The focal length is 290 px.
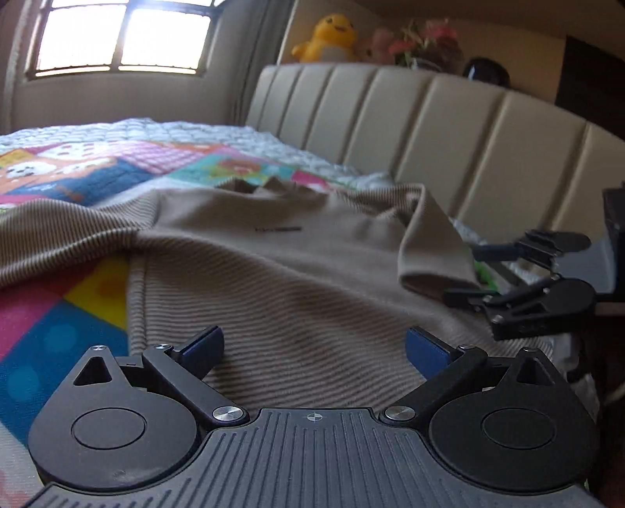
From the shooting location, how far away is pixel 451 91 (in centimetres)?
58.0

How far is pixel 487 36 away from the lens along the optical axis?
2.611 ft

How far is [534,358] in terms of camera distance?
0.07 m

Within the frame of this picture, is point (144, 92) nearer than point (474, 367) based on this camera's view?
No

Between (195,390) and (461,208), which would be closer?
(195,390)

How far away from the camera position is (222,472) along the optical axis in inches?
1.63

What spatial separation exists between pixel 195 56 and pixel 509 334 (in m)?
2.29

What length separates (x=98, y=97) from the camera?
129.8cm

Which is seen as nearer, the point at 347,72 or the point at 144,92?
the point at 347,72

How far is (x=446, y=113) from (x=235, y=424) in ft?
2.44

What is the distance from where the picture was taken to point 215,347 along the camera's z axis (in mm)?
127

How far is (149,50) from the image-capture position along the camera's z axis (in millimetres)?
1385

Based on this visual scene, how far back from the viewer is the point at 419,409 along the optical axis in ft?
0.20

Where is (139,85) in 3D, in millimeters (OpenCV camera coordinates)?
(-1167, -1157, 1435)

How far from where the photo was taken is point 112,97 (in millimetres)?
1360

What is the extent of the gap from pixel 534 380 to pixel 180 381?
11.3 centimetres

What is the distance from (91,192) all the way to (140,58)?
192.5cm

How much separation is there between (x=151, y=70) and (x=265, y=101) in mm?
1028

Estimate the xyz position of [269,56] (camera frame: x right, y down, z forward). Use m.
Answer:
(-0.321, -1.459, 1.720)

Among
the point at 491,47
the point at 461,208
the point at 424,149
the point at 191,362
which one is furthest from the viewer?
the point at 491,47

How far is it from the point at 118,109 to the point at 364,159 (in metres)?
1.73

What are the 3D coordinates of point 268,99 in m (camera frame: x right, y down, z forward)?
(-0.229, -0.798, 1.295)

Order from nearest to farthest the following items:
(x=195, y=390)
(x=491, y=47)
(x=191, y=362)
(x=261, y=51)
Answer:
(x=195, y=390) → (x=191, y=362) → (x=491, y=47) → (x=261, y=51)
